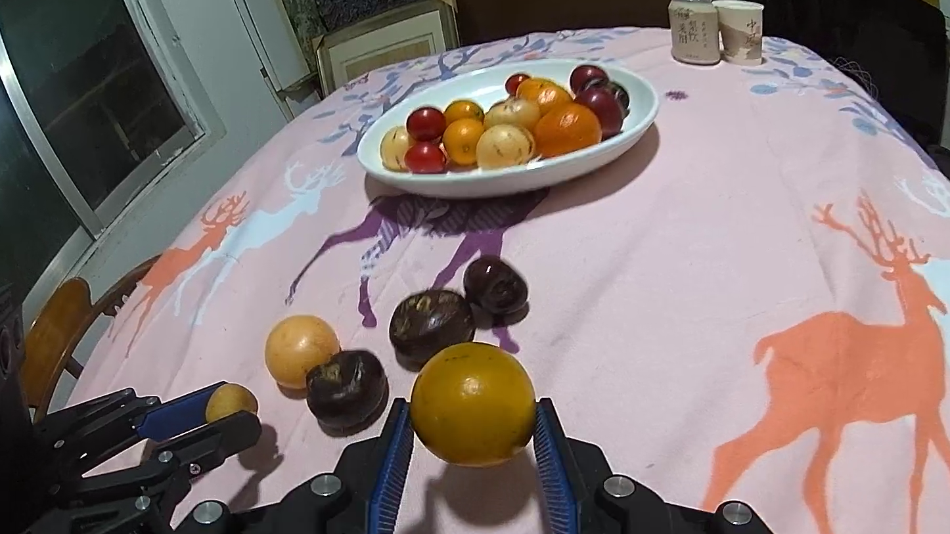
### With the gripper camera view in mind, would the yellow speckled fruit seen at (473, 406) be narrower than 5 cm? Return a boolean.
True

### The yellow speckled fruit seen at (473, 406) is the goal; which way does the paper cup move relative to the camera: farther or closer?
Closer.

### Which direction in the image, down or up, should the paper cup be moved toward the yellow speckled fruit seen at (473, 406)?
Down.

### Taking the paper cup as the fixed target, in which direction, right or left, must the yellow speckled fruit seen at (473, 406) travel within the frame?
Right.

